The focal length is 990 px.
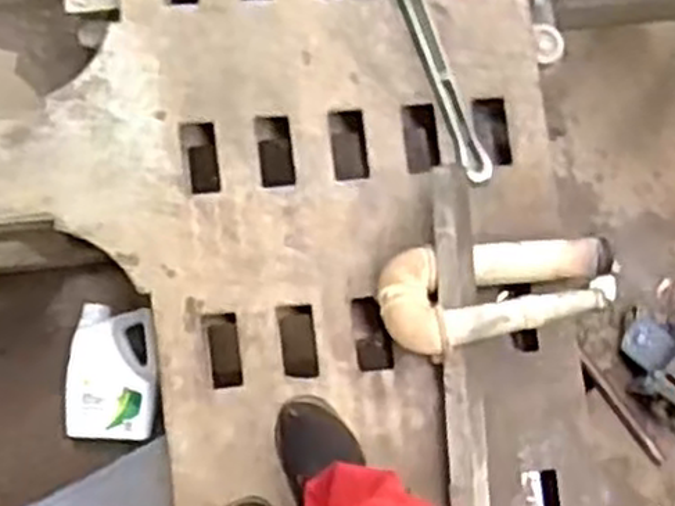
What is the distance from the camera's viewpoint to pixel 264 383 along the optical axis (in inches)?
55.96

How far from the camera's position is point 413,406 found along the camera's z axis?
1425 millimetres

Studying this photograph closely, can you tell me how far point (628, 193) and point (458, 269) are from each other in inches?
31.29

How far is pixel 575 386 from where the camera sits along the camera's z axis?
4.705ft

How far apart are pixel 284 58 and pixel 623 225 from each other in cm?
85.8

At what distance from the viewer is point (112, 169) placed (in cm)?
146.8

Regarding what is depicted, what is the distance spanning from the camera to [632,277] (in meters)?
1.99

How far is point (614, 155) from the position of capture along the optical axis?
2.04 meters

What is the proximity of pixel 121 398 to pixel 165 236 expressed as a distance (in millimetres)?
527

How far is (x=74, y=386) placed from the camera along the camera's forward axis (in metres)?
1.90

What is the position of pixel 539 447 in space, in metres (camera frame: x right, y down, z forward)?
(0.300, 0.287, 1.421)

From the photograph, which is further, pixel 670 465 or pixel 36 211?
pixel 670 465

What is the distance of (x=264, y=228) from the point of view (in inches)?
57.85

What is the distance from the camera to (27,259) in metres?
1.85

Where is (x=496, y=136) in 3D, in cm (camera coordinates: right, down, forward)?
(24.3, -17.3, 149.8)

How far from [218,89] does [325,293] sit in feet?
1.12

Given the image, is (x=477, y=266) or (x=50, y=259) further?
(x=50, y=259)

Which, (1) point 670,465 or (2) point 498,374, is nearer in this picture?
(2) point 498,374

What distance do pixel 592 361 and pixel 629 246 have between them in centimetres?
25.2

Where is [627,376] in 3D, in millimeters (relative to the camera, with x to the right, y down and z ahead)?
(595, 252, 1963)

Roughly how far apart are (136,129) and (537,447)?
74.0cm
